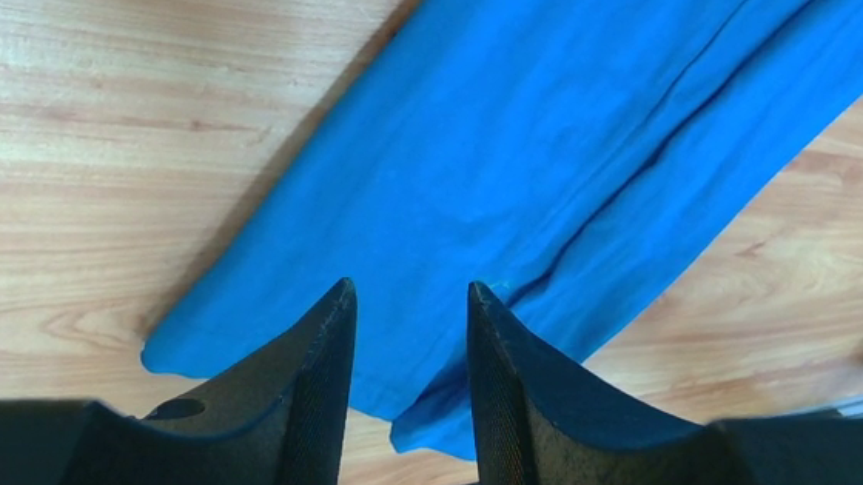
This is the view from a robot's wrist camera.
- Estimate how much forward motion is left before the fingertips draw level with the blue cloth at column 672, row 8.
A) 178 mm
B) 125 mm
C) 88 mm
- B
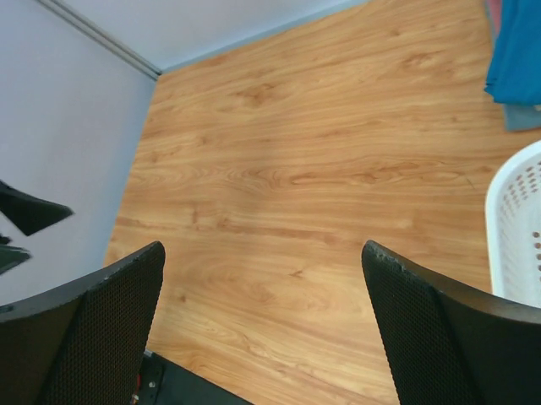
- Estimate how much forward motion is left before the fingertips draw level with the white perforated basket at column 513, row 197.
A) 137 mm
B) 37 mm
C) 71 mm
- A
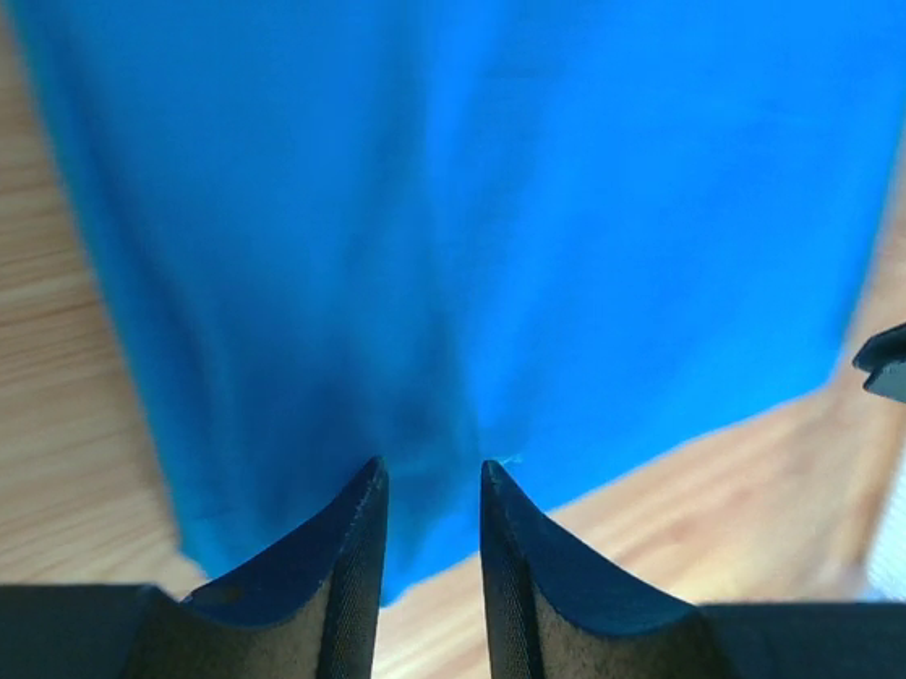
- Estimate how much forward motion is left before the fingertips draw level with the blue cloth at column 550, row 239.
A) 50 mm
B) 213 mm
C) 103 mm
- A
